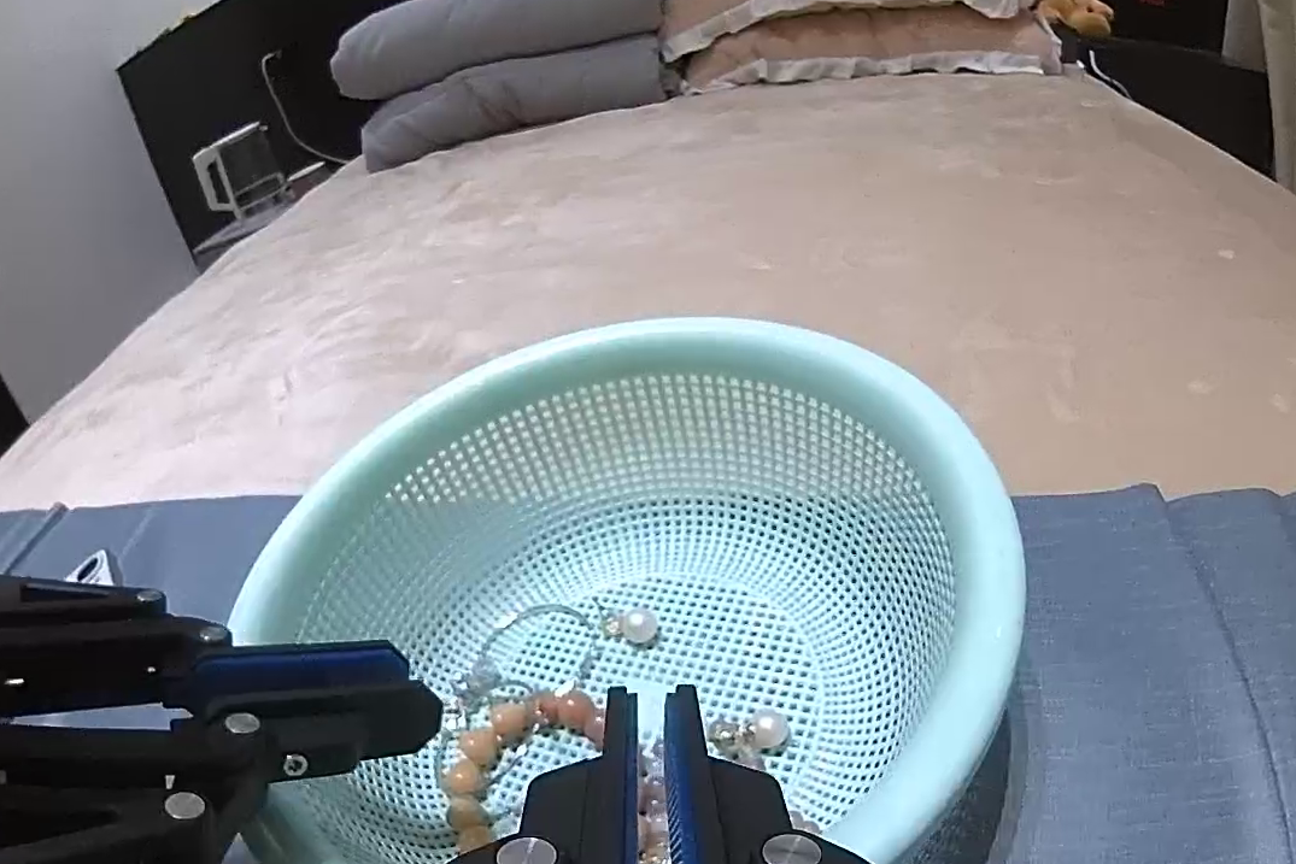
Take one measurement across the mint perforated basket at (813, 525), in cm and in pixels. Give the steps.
Real span: about 12.6 cm
Opposite edges: (608, 687), (737, 321)
Apparent span = sqrt((737 - 608)^2 + (687 - 321)^2) = 388 px
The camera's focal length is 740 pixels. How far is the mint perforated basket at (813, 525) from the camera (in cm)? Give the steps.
Depth = focal length * real span / apparent span = 740 * 12.6 / 388 = 24.0 cm
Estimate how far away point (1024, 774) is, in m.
0.176
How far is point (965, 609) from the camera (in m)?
0.140
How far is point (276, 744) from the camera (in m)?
0.131
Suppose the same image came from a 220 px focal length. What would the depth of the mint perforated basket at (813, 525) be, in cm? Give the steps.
Depth = focal length * real span / apparent span = 220 * 12.6 / 388 = 7.1 cm
